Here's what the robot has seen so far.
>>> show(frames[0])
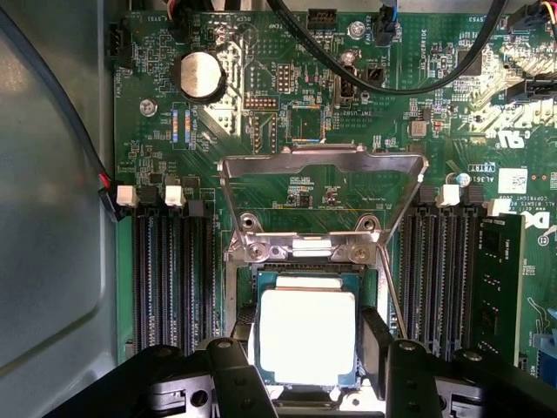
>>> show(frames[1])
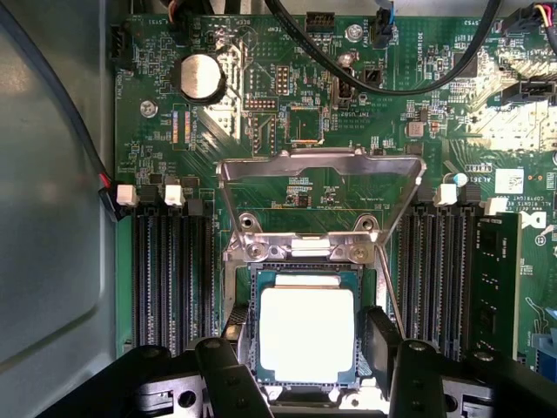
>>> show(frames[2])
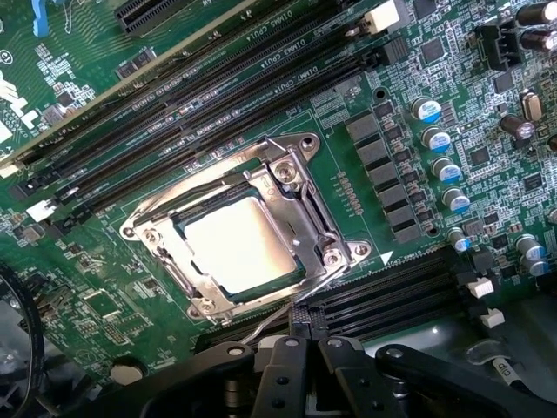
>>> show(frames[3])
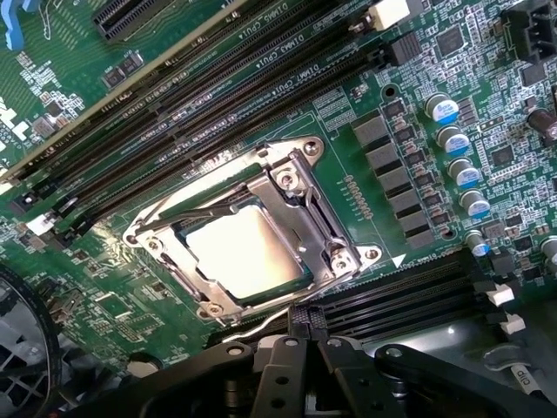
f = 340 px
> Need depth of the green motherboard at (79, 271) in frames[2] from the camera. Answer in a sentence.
The green motherboard at (79, 271) in frames[2] appears at a camera distance of 17.6 centimeters.
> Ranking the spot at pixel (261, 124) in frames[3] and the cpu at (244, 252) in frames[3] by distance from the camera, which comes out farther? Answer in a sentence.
Of the two, the spot at pixel (261, 124) in frames[3] and the cpu at (244, 252) in frames[3], the farther is the cpu at (244, 252) in frames[3].
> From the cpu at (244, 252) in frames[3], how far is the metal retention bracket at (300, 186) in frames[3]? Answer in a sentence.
The segment joining the cpu at (244, 252) in frames[3] and the metal retention bracket at (300, 186) in frames[3] has a length of 3.8 centimeters.
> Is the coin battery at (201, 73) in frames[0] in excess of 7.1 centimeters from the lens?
yes
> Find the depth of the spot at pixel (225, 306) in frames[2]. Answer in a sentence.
Seen from the camera, the spot at pixel (225, 306) in frames[2] lies at a depth of 17.0 centimeters.
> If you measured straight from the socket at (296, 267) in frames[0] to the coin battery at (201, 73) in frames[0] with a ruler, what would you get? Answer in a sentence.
From the socket at (296, 267) in frames[0] to the coin battery at (201, 73) in frames[0] it is 9.7 centimeters.
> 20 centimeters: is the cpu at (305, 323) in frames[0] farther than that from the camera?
no
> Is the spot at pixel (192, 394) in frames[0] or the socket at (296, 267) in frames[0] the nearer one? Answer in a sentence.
Of the spot at pixel (192, 394) in frames[0] and the socket at (296, 267) in frames[0], the lower depth value goes to the spot at pixel (192, 394) in frames[0].
